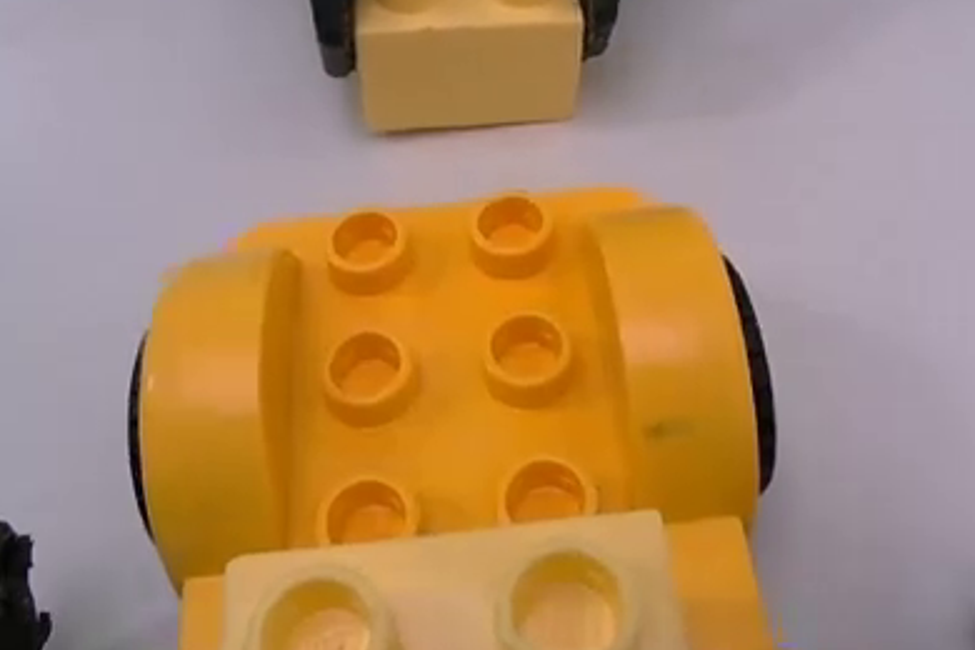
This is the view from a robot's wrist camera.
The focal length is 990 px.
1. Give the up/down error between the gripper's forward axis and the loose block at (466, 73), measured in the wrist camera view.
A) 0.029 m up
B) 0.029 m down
A) 0.029 m up
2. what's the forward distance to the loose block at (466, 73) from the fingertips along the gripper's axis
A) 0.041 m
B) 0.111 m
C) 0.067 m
C) 0.067 m
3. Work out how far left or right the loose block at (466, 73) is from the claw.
0.006 m left.
